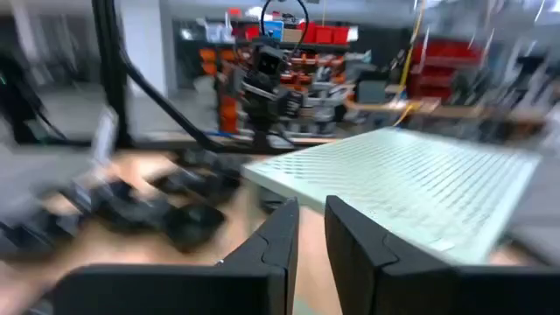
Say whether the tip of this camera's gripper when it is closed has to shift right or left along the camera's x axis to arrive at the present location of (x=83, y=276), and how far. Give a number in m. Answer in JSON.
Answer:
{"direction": "left", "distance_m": 0.035}

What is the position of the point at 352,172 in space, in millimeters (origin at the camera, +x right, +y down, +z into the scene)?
(71, 13, 281)

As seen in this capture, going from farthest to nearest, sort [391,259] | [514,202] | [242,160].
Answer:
1. [242,160]
2. [514,202]
3. [391,259]

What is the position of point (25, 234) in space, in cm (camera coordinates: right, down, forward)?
(-34.0, 10.0, 37.4)

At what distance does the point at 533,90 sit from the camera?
296.1 centimetres

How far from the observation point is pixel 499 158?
0.33 metres

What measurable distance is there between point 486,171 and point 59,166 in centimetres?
82.2

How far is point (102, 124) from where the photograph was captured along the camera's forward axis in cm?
71.4

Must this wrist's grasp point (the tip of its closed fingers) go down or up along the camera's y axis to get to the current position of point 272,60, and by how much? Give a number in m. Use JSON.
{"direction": "up", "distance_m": 0.216}

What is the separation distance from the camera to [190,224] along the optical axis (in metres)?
0.41

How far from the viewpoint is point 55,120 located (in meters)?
0.77

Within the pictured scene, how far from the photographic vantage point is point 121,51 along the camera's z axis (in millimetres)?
667

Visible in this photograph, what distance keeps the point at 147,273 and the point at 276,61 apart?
57.4 centimetres

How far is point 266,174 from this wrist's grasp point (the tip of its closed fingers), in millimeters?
176

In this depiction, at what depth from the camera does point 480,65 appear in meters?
3.08

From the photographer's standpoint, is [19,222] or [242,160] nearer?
[19,222]

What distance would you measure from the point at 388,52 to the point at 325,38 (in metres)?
0.84

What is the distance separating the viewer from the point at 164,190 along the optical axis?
52.5 cm

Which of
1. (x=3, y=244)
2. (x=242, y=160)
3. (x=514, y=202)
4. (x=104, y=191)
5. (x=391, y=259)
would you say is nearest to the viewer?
(x=391, y=259)

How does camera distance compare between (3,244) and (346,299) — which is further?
(3,244)

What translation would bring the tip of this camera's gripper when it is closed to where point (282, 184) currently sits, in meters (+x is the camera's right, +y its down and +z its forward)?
(-0.009, 0.005, 0.153)

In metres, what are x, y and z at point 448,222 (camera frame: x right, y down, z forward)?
(0.115, 0.044, 0.193)

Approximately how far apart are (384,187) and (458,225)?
0.07m

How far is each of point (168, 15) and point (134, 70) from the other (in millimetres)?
2742

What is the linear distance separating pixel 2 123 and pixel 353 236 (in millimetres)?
966

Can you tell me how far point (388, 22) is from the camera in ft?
9.55
